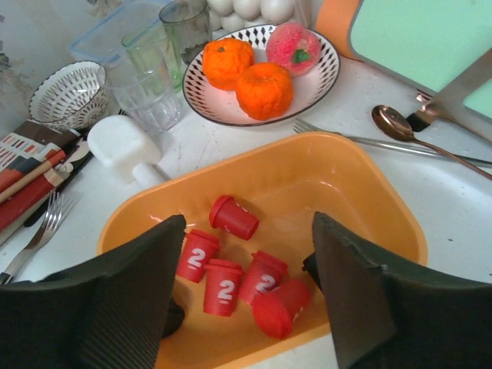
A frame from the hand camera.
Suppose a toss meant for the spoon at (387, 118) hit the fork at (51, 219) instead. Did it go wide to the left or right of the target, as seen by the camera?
Left
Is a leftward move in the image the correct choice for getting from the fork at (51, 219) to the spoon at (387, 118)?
No
